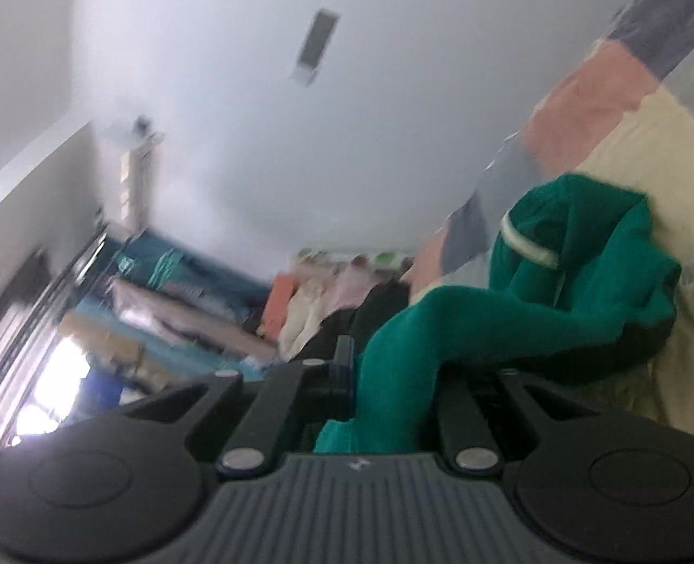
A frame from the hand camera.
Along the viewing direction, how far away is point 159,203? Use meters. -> 2.32 meters.
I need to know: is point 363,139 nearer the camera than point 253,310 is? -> Yes.
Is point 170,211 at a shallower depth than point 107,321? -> No.
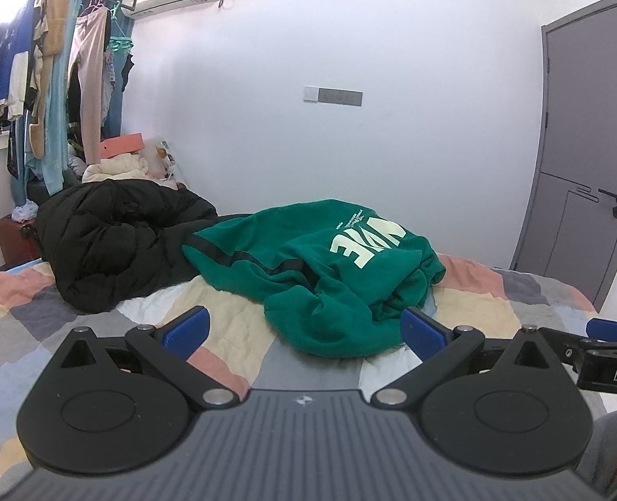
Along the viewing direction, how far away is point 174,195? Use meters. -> 0.84 meters.
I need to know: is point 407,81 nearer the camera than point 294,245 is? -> No.
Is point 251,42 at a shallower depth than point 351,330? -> No.
